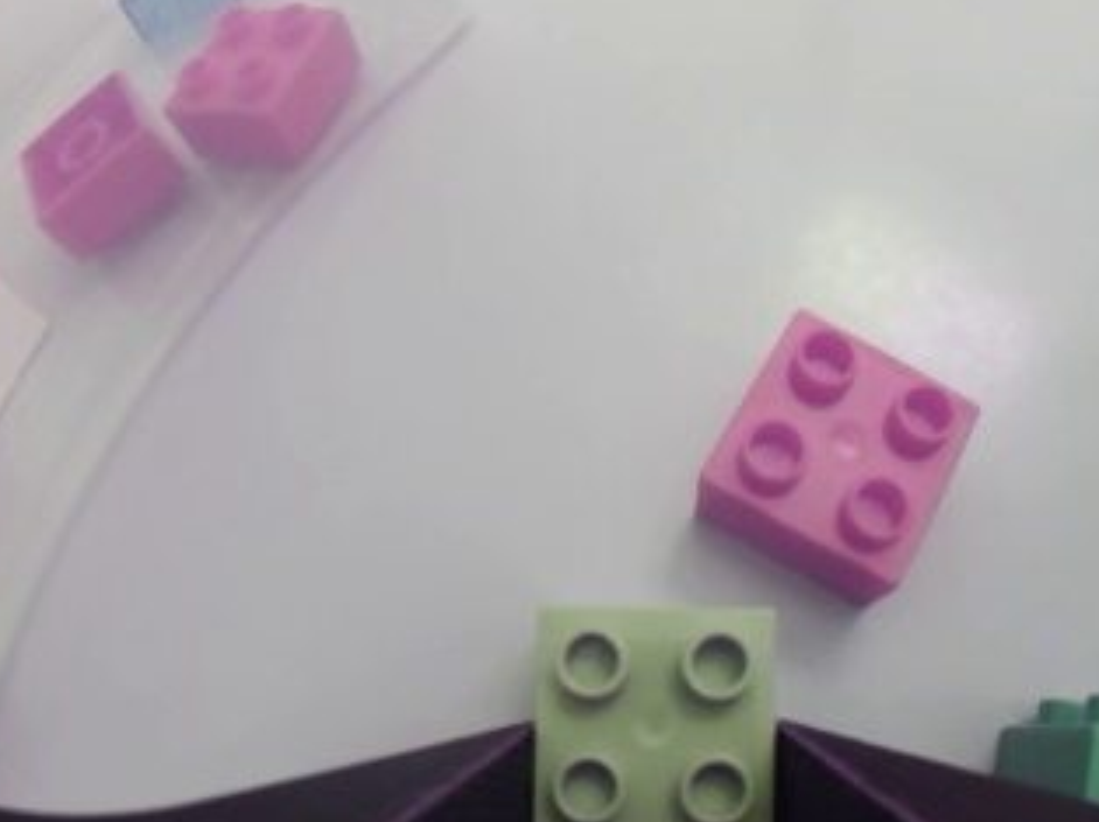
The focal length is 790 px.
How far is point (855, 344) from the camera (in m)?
0.109
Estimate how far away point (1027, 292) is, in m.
0.135
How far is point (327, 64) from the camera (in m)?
0.137
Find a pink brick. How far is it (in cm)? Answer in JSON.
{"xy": [260, 85], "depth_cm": 12.6}
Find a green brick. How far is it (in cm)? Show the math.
Location: (652, 673)
Endpoints: (537, 725), (771, 725)
Apparent size = 771 - 537 = 234 px
True size ≈ 2.9 cm
Depth = focal length × true size / apparent size = 790 × 2.9 / 234 = 9.8 cm
